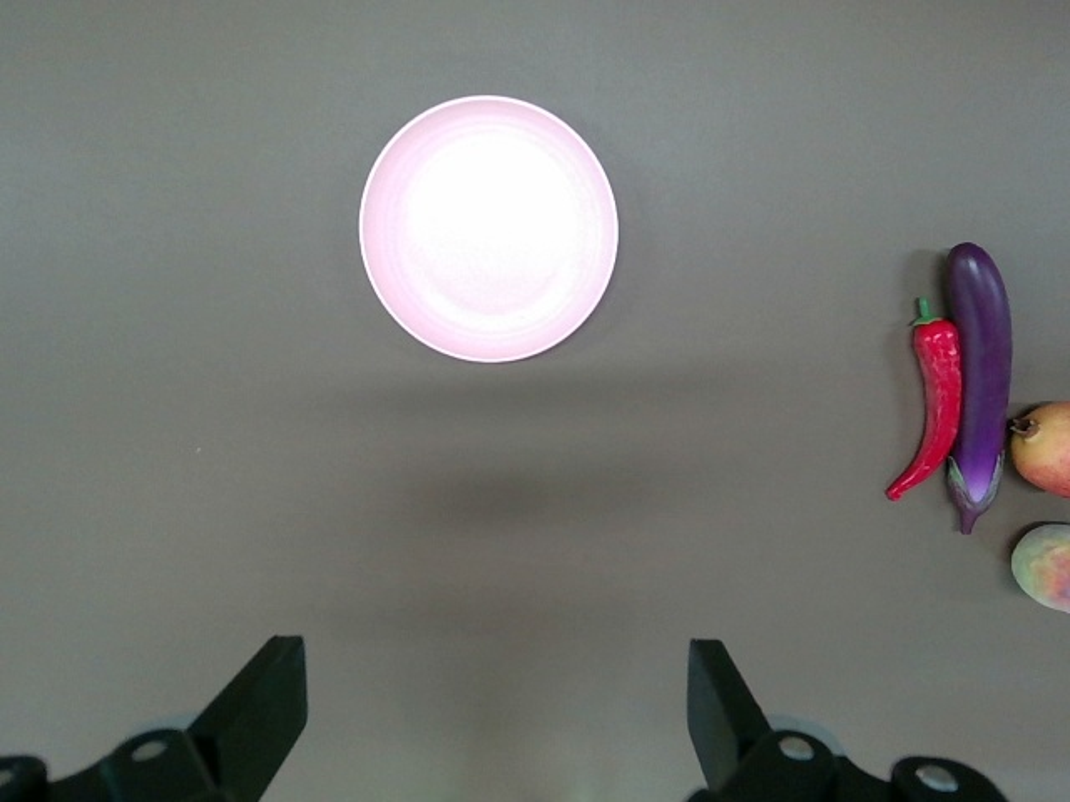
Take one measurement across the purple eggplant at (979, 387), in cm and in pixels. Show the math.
Physical size: about 22.0 cm
Opposite edges: (979, 248), (979, 513)
Size in the image = 513 - 248 = 265 px
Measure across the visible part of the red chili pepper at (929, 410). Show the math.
Physical size: about 14.1 cm
Opposite edges: (918, 484), (945, 319)
Size in the image = sqrt((945 - 918)^2 + (484 - 319)^2) = 167 px
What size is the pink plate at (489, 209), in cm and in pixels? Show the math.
Physical size: about 19.5 cm
Opposite edges: (395, 136), (581, 321)
Size in the image = sqrt((581 - 395)^2 + (321 - 136)^2) = 262 px
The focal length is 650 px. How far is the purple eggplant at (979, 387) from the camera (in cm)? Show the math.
Depth = focal length * physical size / size in the image = 650 * 22.0 / 265 = 54.0 cm
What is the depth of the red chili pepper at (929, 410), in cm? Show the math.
Depth = focal length * physical size / size in the image = 650 * 14.1 / 167 = 54.9 cm
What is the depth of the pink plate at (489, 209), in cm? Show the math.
Depth = focal length * physical size / size in the image = 650 * 19.5 / 262 = 48.4 cm
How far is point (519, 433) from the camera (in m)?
0.551
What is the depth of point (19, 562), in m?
0.577
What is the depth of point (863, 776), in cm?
10.6
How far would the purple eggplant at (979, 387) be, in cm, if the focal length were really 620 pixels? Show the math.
Depth = focal length * physical size / size in the image = 620 * 22.0 / 265 = 51.5 cm
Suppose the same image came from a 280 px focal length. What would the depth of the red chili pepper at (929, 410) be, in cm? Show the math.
Depth = focal length * physical size / size in the image = 280 * 14.1 / 167 = 23.6 cm
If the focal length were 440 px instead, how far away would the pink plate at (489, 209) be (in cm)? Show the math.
Depth = focal length * physical size / size in the image = 440 * 19.5 / 262 = 32.7 cm
